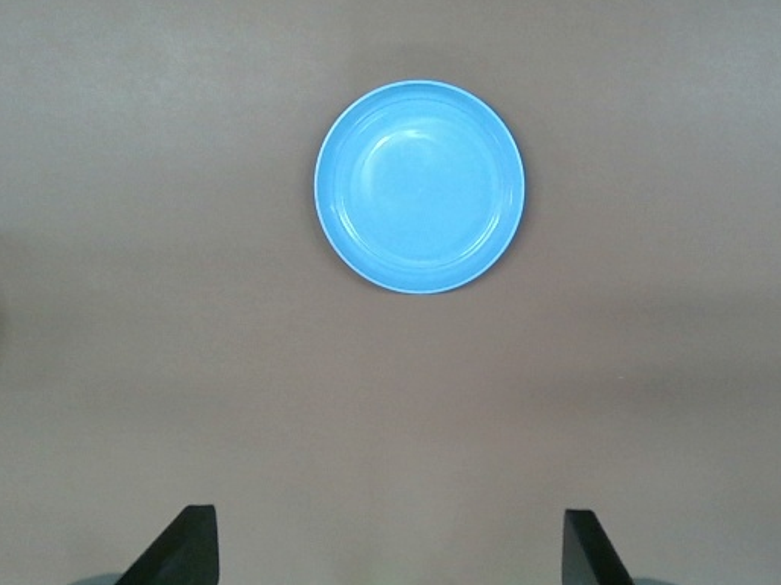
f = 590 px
Operator: Up or down relative to the camera picture to get the arm pointing at the plate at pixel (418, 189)?
Robot: Up in the wrist-cam view.
Operator: How far must the jaws travel forward to reach the level of the plate?
Robot: 425 millimetres ahead.
